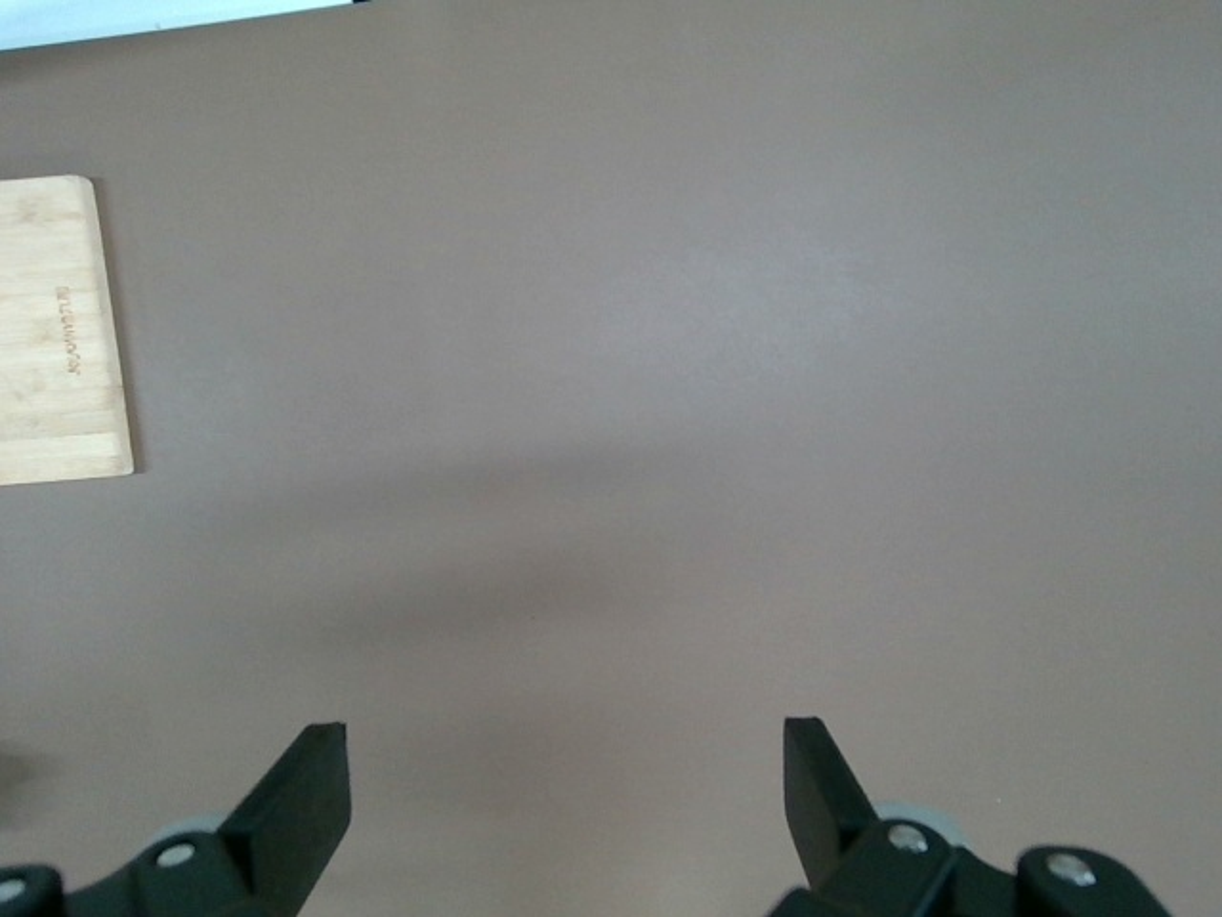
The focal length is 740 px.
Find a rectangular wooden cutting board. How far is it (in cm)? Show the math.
Pixel: (62, 381)
Endpoints: (44, 179), (67, 478)
Apparent size = √((67 − 44)² + (478 − 179)²) = 300 px
Physical size ≈ 23.7 cm
Distance from the camera = focal length × physical size / apparent size = 740 × 23.7 / 300 = 58.5 cm
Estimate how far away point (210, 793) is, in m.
0.638
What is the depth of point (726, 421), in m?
0.592
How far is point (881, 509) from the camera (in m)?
0.596
